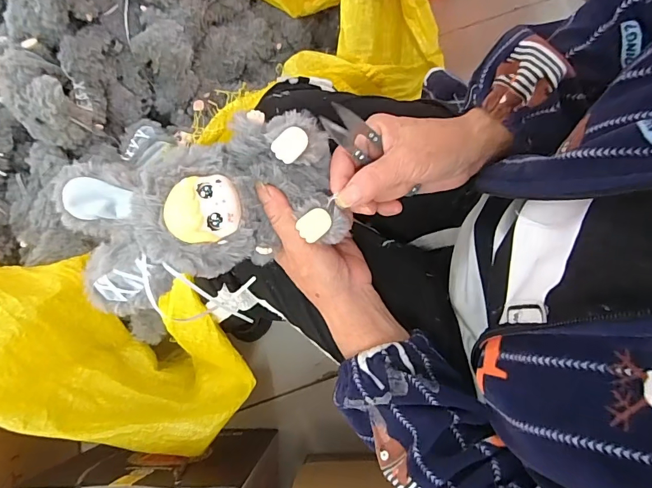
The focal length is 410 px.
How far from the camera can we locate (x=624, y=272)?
0.20 m

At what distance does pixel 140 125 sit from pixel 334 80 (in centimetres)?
34.9

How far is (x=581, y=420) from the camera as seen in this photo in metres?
0.19

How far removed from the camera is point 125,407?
0.55 metres

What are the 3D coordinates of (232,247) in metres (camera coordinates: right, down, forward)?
(-0.072, 0.003, 0.318)

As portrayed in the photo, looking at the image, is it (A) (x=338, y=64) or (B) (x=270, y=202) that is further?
(A) (x=338, y=64)

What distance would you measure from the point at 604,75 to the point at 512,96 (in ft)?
0.25

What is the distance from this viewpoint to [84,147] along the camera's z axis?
2.235 feet

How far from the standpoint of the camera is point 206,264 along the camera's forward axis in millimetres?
317

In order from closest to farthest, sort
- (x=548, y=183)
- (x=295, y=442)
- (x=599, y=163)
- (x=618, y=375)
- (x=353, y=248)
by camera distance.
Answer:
1. (x=618, y=375)
2. (x=599, y=163)
3. (x=548, y=183)
4. (x=353, y=248)
5. (x=295, y=442)

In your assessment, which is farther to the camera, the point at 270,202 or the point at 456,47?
the point at 456,47

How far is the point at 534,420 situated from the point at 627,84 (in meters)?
0.20

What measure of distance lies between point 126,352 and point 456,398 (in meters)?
0.52

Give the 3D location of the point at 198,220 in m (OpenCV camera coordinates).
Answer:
(-0.092, -0.017, 0.299)

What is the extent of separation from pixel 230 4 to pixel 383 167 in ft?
2.13

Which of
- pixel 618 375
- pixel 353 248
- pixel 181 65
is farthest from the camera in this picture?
pixel 181 65

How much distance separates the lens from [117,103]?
71.6cm

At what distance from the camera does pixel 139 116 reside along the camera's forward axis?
74.0 cm

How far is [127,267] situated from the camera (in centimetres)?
33.1

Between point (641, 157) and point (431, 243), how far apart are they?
0.23 meters

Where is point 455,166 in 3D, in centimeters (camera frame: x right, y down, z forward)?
(9.4, -5.6, 30.0)

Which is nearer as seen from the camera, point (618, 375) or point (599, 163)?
point (618, 375)

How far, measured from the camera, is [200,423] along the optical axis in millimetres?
536
